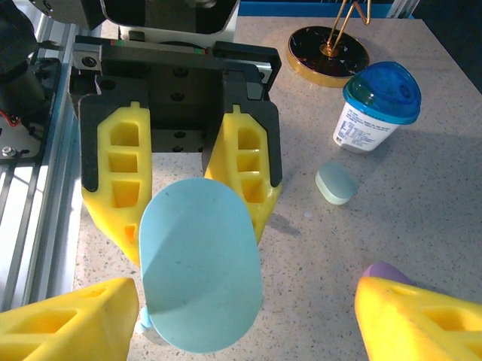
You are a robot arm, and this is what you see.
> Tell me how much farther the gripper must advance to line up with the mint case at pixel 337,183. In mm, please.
282 millimetres
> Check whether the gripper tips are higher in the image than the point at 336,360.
yes
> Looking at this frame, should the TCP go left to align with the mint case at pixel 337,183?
no
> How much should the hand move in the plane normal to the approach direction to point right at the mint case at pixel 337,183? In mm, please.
123 millimetres to the right, then 100 millimetres down
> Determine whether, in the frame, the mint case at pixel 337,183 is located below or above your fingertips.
above
